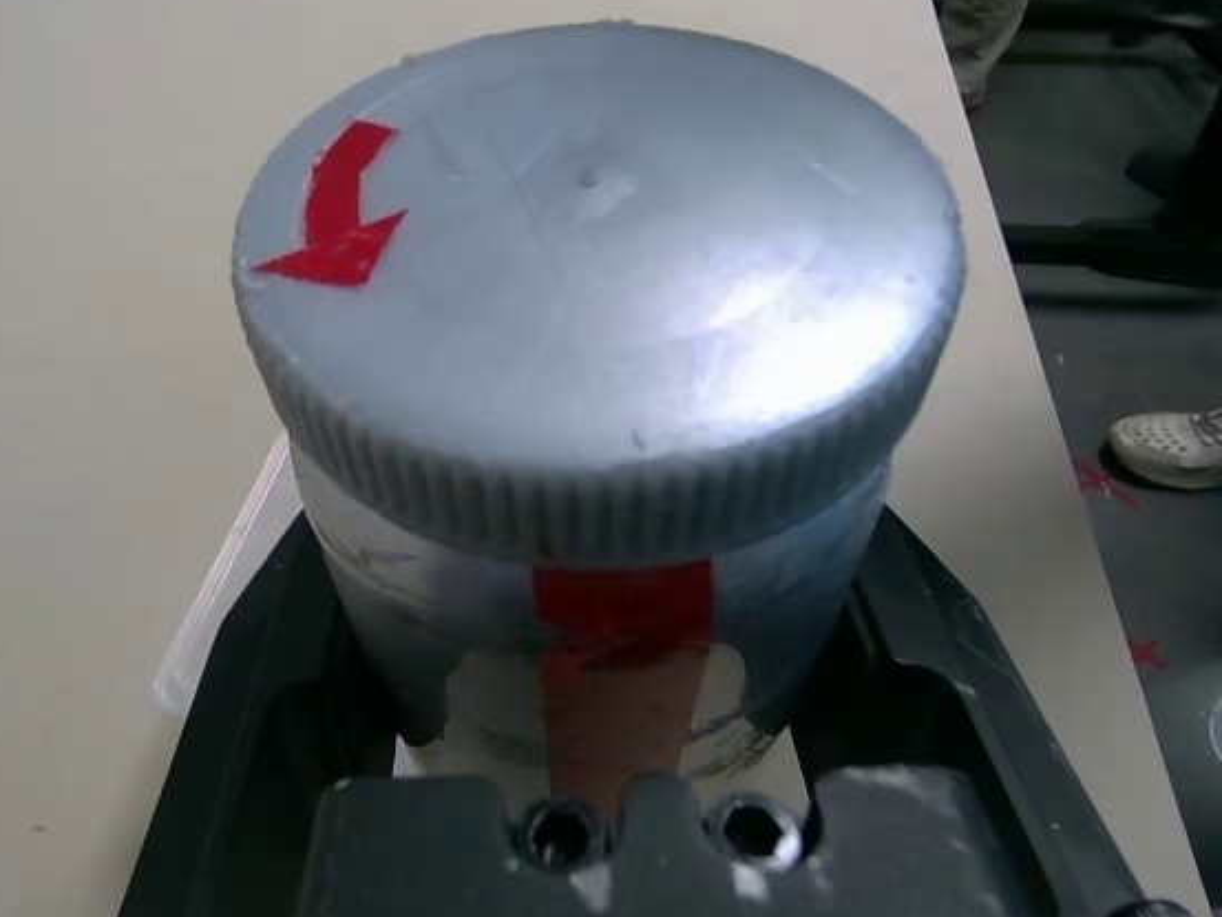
Q: Grasp planning: width of the ribbed round grey cap? A rough figure will do.
A: 52 millimeters
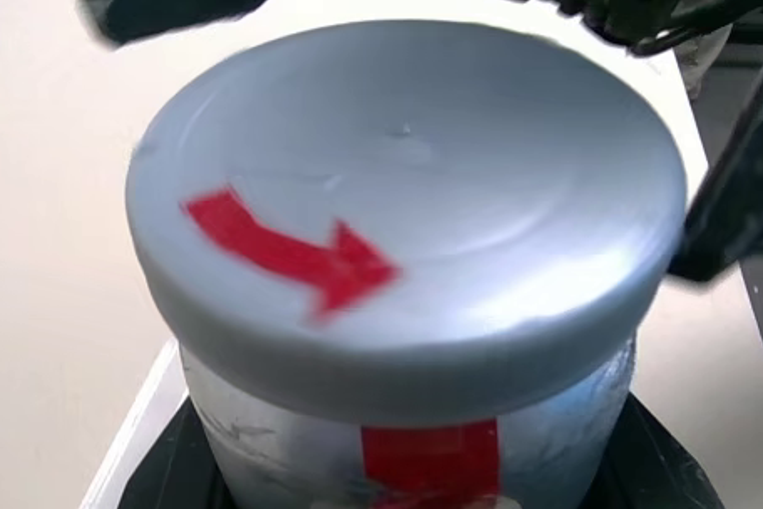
Q: Grasp planning: width of the round grey cap? A rough figure will do.
A: 57 millimeters
